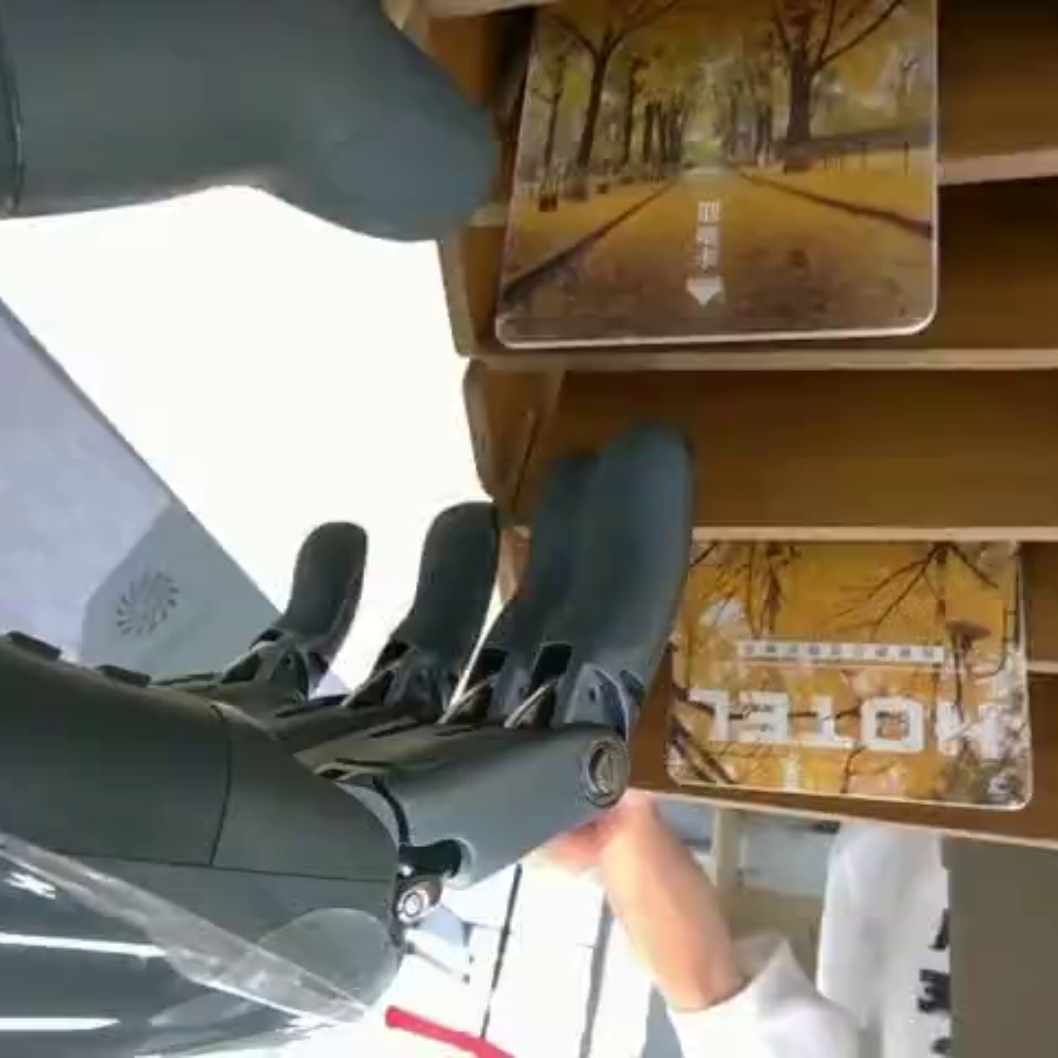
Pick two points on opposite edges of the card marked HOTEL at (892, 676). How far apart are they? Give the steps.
Actual size ≈ 5.1 cm
Edge pixels: (677, 676), (1026, 676)
Size in the image = 1026 − 677 = 349 px
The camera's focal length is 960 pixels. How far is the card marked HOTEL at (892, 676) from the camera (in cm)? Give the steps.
Depth = focal length × actual size ÷ size in the image = 960 × 5.1 ÷ 349 = 14.0 cm
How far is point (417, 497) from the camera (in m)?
0.372
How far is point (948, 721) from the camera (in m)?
0.141
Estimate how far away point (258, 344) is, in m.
0.314
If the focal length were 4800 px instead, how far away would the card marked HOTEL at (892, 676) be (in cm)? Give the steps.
Depth = focal length × actual size ÷ size in the image = 4800 × 5.1 ÷ 349 = 70.1 cm
